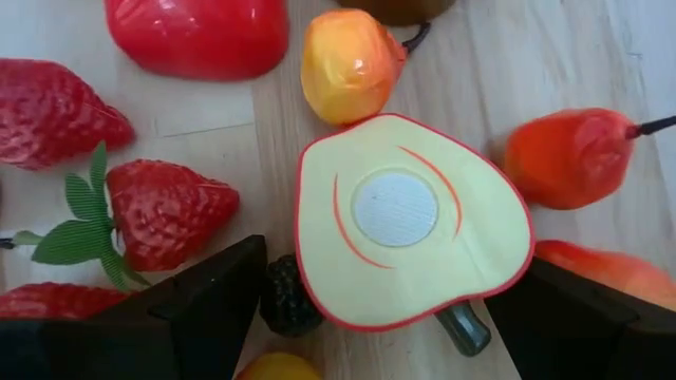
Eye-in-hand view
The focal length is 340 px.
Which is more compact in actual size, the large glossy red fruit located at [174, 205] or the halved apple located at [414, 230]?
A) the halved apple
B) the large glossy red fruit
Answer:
B)
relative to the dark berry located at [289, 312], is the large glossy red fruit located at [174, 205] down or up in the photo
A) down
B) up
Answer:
B)
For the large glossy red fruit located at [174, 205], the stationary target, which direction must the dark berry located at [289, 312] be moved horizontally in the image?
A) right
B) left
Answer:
B)
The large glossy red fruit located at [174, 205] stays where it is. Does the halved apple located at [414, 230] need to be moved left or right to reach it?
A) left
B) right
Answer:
A)
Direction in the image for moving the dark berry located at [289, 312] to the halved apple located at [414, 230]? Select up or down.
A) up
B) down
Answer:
A)
